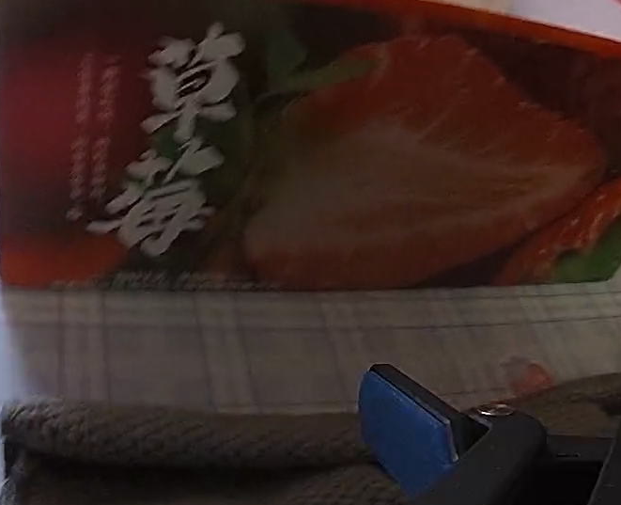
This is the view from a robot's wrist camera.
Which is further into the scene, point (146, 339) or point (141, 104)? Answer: point (146, 339)
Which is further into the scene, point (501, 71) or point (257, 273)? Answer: point (257, 273)
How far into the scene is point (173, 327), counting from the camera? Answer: about 10.0 inches
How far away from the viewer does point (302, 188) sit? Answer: about 9.6 inches
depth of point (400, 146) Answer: about 9.6 inches
